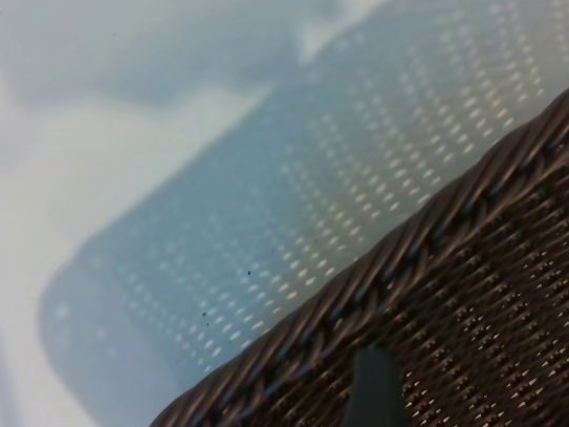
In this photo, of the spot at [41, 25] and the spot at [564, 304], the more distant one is the spot at [564, 304].
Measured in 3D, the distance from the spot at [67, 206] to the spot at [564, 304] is 19.2 centimeters.
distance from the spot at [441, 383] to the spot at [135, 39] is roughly 17.1 centimeters
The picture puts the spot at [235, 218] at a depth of 19.8 centimeters.
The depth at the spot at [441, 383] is 21.3 centimeters.
